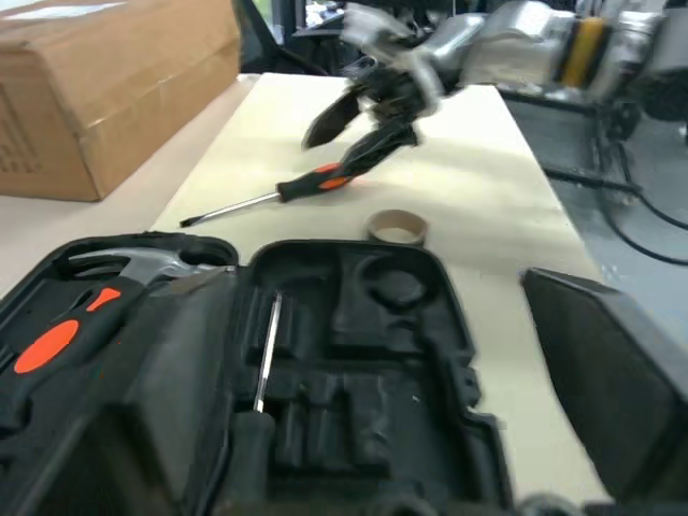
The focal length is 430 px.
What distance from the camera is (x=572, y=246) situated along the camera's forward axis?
0.360 meters

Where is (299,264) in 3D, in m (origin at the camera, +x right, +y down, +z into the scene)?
(-0.032, 0.003, 0.312)

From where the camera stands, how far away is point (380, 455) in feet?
0.657

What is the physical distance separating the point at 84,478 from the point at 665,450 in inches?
3.21

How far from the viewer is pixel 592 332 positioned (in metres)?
0.075

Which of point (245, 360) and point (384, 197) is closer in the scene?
point (245, 360)

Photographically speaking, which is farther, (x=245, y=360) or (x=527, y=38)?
(x=527, y=38)

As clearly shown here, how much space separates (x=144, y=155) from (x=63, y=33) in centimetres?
13.5

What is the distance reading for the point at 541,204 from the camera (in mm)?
408

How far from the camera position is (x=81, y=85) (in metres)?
0.344

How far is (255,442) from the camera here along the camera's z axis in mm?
198

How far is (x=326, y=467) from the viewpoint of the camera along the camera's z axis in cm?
19.9

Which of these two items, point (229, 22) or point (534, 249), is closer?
point (534, 249)

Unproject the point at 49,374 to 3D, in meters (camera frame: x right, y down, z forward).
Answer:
(-0.153, 0.059, 0.220)

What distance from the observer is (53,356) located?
0.228 metres

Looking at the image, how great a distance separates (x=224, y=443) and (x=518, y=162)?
1.393 feet

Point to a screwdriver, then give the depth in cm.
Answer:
(263, 360), 24.1 cm
